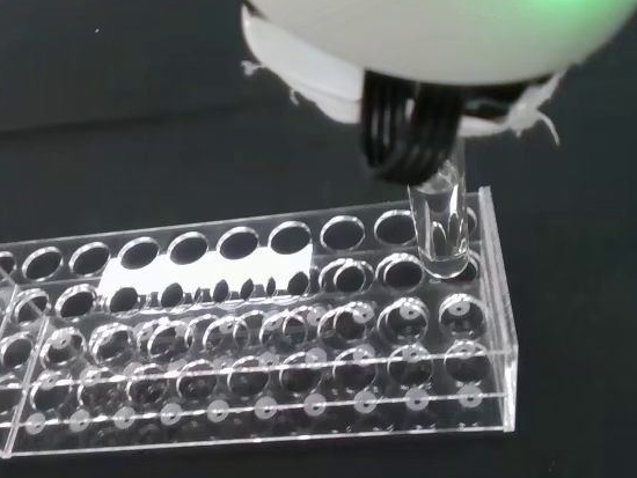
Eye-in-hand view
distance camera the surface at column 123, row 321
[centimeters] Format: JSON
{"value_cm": 32.5}
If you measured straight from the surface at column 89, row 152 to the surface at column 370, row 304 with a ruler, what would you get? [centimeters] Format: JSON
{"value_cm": 25.8}
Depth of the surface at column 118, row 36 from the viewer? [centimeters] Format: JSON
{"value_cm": 57.1}
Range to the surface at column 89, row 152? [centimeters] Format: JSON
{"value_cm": 48.6}
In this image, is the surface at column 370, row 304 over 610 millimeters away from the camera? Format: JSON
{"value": false}
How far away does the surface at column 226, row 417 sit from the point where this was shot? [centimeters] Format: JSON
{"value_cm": 33.7}
